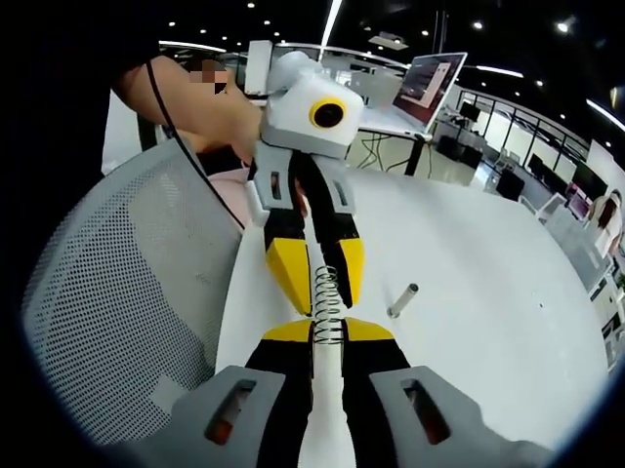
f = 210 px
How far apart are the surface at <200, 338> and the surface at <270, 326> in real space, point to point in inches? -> 3.3
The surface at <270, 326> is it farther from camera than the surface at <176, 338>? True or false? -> True.
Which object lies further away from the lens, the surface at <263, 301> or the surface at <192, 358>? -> surface at <263, 301>
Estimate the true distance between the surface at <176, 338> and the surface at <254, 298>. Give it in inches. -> 4.1
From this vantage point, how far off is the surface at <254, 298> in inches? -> 8.8
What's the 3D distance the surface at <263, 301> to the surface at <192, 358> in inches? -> 4.3
